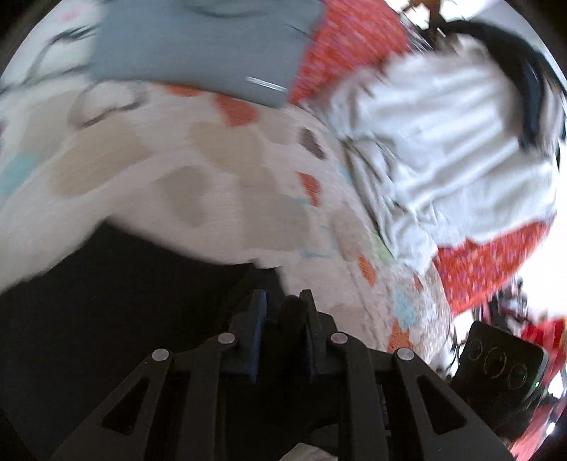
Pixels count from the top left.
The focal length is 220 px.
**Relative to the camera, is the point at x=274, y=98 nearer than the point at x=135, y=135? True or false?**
False

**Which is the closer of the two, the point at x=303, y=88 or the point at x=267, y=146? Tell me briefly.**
The point at x=267, y=146, it seems.

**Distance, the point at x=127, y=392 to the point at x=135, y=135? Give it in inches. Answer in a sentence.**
The distance is about 9.7 inches.

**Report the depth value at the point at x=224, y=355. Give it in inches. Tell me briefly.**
Somewhere near 2.7 inches.

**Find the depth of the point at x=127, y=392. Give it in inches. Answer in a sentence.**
The depth is 1.7 inches.

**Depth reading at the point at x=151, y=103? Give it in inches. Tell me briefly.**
8.4 inches from the camera.

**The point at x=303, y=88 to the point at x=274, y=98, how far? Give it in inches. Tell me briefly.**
About 8.1 inches.

